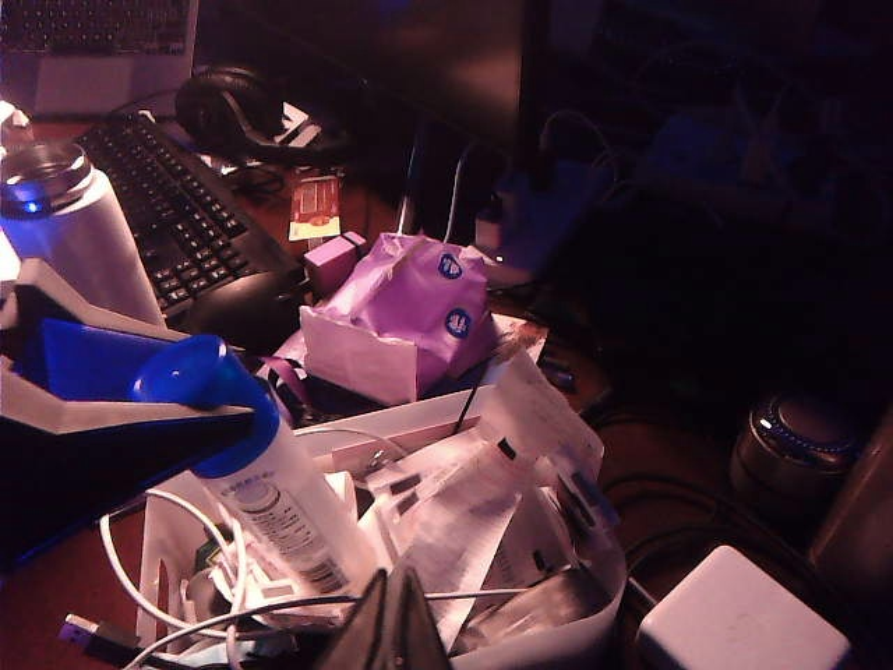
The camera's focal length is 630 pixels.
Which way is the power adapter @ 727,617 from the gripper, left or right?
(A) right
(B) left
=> (A)
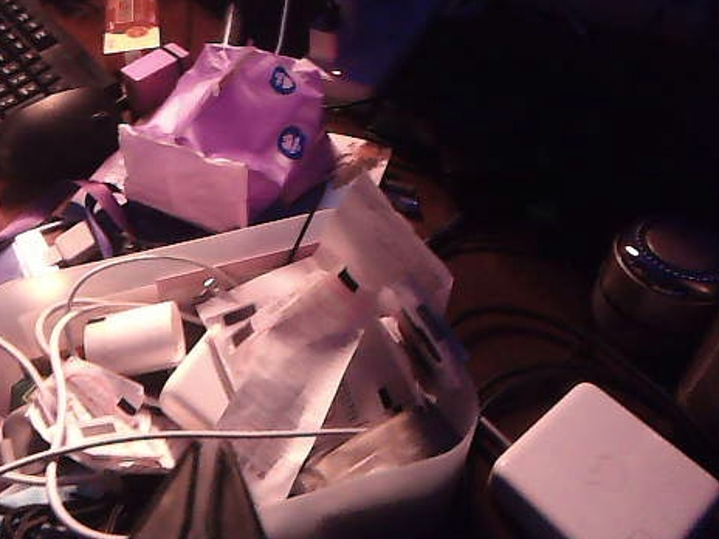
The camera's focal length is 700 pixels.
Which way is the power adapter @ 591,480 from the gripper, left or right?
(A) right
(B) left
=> (A)
